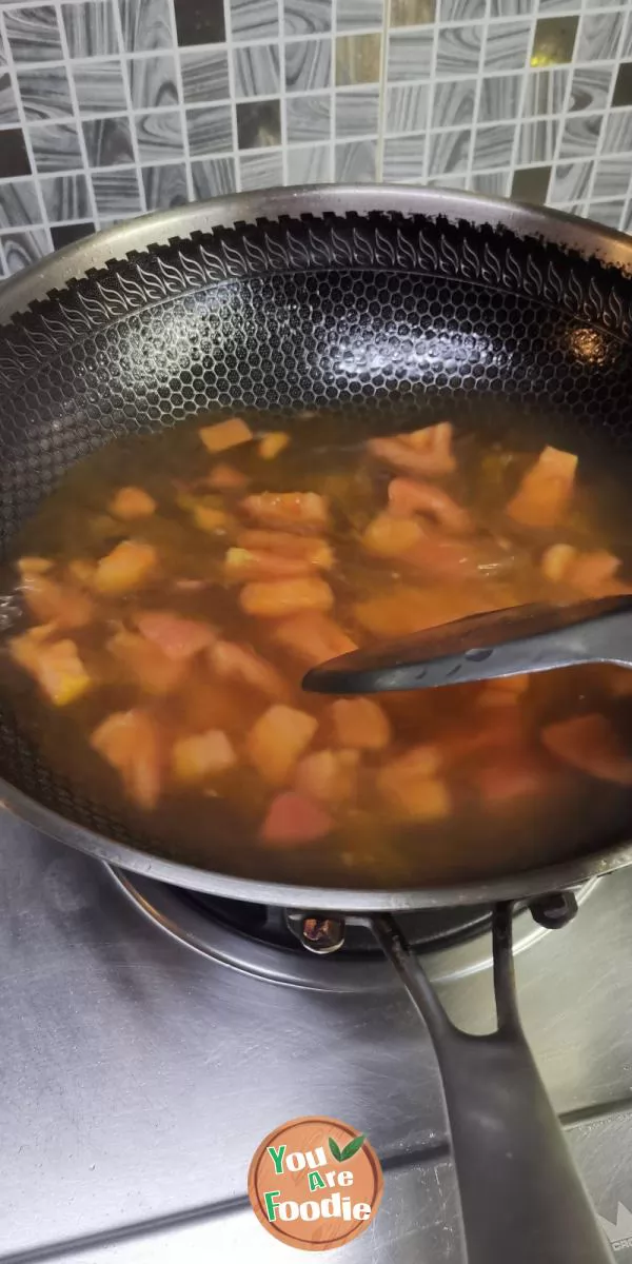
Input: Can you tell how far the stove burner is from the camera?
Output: 650 millimetres.
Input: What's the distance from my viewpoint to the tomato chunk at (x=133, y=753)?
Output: 647 millimetres.
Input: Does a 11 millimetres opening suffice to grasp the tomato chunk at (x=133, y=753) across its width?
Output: No.
